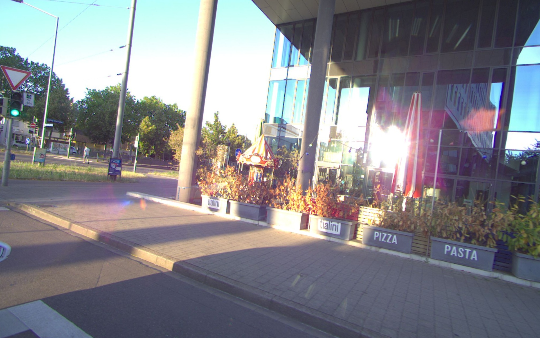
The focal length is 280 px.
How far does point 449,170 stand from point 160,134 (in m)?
62.8

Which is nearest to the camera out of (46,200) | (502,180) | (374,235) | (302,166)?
(374,235)

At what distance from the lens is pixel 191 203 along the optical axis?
33.2 feet

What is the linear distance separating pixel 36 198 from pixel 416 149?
11700 mm

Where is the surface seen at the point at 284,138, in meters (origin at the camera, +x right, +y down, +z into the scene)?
(0.83, -2.29, 17.53)

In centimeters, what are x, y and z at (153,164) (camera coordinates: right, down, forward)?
(-1654, -157, 3909)

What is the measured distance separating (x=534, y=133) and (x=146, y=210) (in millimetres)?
14859

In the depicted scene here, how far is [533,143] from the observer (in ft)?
37.0

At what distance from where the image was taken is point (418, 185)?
9028 mm

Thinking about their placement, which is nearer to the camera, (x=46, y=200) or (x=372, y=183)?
(x=46, y=200)

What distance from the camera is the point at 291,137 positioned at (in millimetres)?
16810

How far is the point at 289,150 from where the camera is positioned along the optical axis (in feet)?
39.8

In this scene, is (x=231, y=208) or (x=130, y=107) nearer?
(x=231, y=208)

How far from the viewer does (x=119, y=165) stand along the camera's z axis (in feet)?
50.7

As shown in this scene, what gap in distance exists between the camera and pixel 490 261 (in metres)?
4.95

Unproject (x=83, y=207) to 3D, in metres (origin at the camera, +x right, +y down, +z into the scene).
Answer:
(-4.84, 0.76, 7.14)

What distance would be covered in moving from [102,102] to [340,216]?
67.6 metres

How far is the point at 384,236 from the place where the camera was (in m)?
5.83

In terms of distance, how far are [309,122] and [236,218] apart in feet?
15.3

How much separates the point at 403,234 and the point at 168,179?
18.8 m

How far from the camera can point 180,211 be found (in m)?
8.14

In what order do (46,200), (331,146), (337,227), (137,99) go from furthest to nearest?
1. (137,99)
2. (331,146)
3. (46,200)
4. (337,227)

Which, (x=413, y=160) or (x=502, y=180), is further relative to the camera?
(x=502, y=180)
